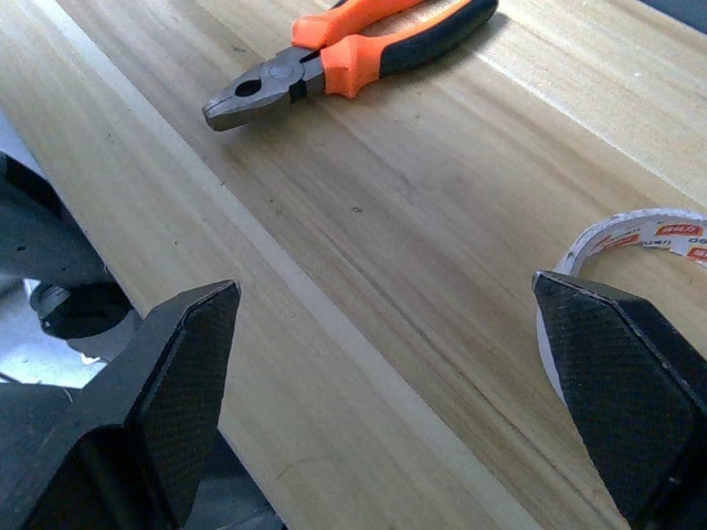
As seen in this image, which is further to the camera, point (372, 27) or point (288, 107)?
point (372, 27)

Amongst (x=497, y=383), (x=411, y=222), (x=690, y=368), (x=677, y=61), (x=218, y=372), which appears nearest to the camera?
(x=690, y=368)

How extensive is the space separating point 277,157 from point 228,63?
63 millimetres

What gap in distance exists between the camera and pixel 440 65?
210 millimetres

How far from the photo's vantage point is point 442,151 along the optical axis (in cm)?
18.5

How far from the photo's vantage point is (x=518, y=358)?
0.144 m

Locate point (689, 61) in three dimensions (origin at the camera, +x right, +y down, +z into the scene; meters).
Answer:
(0.167, -0.098, 0.212)

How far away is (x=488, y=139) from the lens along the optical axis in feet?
0.617

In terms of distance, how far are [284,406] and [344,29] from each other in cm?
17.4

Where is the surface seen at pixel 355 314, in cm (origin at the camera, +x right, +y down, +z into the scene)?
(0.2, 1.8, 15.1)

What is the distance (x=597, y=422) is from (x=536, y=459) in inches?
2.43

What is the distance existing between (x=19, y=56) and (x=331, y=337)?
20.7 centimetres

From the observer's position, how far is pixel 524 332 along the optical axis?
0.148 meters

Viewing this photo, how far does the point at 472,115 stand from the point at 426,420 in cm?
13.3

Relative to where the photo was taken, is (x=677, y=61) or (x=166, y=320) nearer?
(x=166, y=320)

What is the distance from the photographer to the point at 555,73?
0.686 ft

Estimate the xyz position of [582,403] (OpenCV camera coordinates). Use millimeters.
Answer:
(44, 27, 82)

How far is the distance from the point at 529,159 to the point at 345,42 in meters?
0.097

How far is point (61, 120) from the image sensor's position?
0.626ft

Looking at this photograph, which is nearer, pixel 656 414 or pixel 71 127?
pixel 656 414

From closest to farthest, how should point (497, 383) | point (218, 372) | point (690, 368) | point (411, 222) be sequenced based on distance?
point (690, 368) < point (218, 372) < point (497, 383) < point (411, 222)

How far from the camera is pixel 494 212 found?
17.0 cm

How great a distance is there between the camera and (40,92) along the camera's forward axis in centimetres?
19.7
